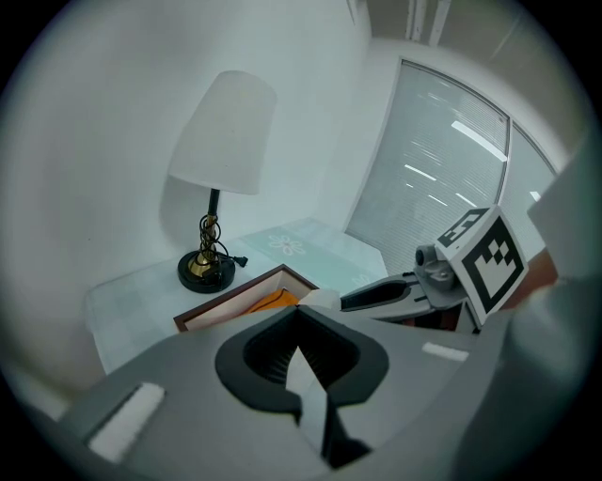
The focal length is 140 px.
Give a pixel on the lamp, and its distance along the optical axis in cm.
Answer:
(222, 142), 14.3 cm

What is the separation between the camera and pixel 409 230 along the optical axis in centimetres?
89.7

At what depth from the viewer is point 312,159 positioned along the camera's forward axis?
0.716 metres

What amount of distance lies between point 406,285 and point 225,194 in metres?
0.436

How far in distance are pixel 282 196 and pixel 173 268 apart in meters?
0.502

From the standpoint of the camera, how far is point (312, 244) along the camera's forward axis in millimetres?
657

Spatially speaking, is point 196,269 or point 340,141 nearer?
point 196,269

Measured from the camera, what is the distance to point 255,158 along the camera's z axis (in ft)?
0.613

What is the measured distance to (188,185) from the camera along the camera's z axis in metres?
0.249

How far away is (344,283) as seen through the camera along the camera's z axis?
1.513ft

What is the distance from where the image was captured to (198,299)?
22.7cm

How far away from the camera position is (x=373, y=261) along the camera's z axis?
736 mm

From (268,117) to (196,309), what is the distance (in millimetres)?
280

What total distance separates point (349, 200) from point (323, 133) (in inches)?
19.53

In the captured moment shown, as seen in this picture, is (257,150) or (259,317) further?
(257,150)

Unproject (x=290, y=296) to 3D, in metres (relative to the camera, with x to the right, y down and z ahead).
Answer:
(-0.017, 0.096, 0.229)

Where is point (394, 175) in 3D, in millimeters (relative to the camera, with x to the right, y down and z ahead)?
(667, -458, 847)

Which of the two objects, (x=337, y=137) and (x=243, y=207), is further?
(x=337, y=137)

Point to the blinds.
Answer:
(441,178)
